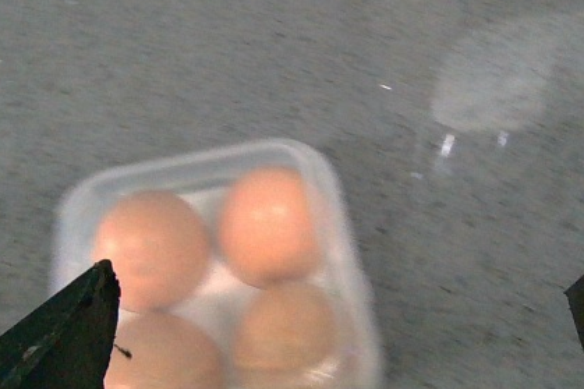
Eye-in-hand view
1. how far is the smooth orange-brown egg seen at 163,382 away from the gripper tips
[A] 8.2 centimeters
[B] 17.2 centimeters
A
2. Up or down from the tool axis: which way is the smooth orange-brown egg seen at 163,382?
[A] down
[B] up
A
